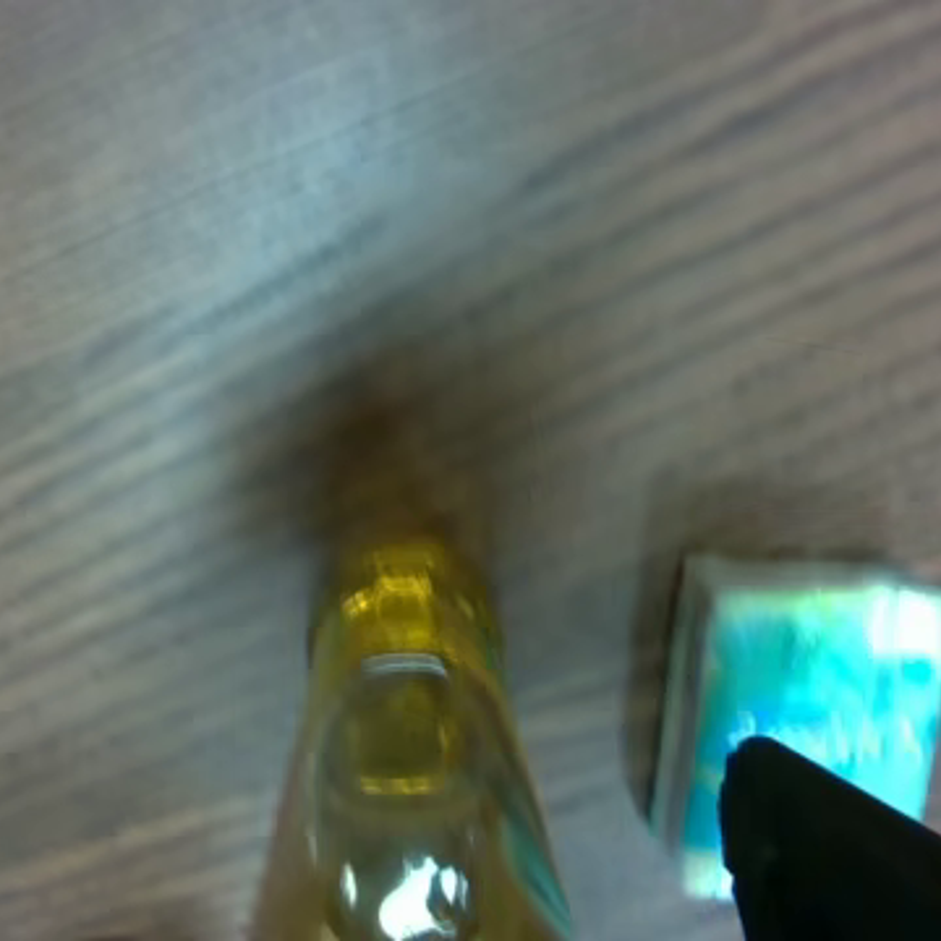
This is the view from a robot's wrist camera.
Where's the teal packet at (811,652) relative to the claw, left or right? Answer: right
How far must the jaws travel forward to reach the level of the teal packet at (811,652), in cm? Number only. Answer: 7.3
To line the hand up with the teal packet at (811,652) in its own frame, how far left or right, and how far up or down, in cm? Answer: 9.6 right / 3.7 down
